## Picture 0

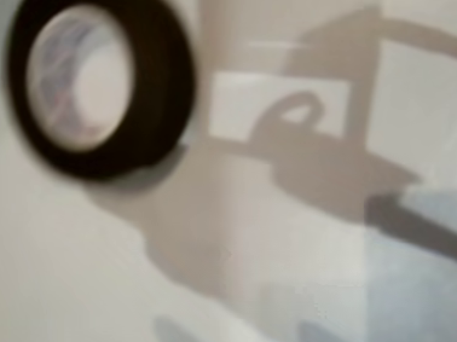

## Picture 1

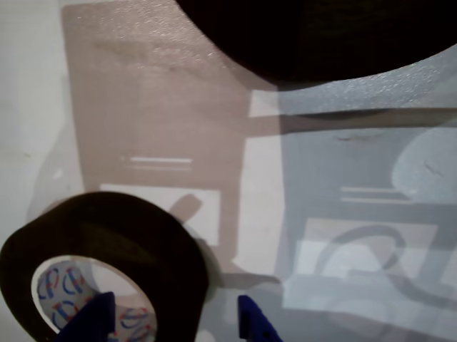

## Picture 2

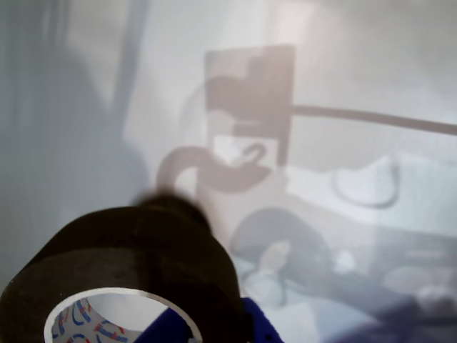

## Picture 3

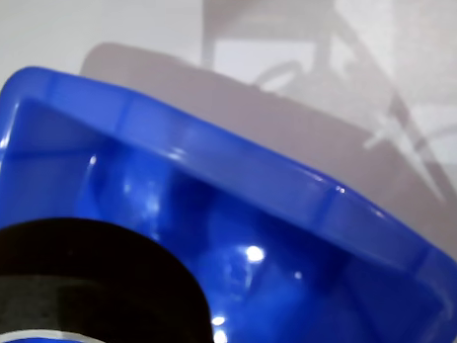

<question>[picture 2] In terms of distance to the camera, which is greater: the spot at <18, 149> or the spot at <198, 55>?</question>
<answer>spot at <18, 149></answer>
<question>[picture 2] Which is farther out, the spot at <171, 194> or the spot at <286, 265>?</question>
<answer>spot at <171, 194></answer>
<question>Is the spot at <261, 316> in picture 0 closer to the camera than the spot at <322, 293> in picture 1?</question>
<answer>nope</answer>
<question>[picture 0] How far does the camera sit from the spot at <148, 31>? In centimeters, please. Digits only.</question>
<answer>12.2</answer>
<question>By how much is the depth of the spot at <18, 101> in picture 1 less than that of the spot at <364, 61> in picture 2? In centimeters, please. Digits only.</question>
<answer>4.5</answer>
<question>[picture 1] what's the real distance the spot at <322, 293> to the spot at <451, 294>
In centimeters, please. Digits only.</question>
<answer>3.6</answer>
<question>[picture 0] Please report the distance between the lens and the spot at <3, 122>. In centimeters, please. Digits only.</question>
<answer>16.3</answer>
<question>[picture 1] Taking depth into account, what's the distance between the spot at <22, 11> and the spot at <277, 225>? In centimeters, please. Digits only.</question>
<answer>8.1</answer>
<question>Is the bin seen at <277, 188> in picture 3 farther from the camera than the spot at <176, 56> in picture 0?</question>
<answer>nope</answer>
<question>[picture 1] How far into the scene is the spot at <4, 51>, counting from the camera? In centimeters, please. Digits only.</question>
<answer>5.9</answer>
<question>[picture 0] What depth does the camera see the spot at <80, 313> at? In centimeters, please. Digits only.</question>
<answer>17.1</answer>
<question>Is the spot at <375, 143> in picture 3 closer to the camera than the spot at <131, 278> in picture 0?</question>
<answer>yep</answer>
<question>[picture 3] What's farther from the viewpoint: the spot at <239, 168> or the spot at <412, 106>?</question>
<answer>spot at <412, 106></answer>
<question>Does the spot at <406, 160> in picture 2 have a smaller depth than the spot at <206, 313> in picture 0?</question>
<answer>yep</answer>
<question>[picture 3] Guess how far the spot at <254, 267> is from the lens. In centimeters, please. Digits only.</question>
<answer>13.9</answer>
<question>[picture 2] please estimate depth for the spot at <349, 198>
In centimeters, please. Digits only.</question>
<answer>12.9</answer>
